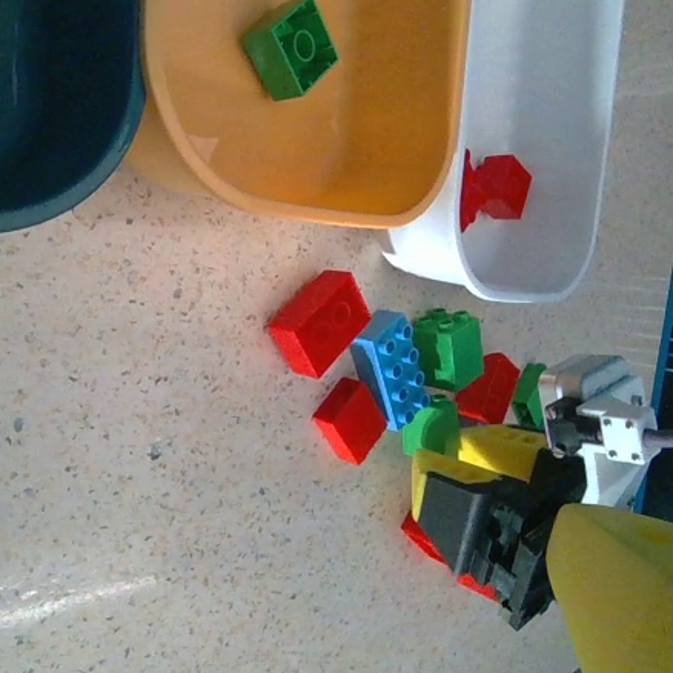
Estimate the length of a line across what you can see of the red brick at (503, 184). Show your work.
Actual size ≈ 4.0 cm
Opposite edges: (503, 155), (503, 218)
Size in the image = 218 - 155 = 63 px
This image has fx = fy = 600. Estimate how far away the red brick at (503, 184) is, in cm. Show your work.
Depth = focal length × actual size / size in the image = 600 × 4.0 / 63 = 38.1 cm
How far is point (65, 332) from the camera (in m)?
0.237
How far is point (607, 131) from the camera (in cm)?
37.2
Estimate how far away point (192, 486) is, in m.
0.285
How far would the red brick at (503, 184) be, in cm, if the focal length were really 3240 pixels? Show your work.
Depth = focal length × actual size / size in the image = 3240 × 4.0 / 63 = 205.7 cm
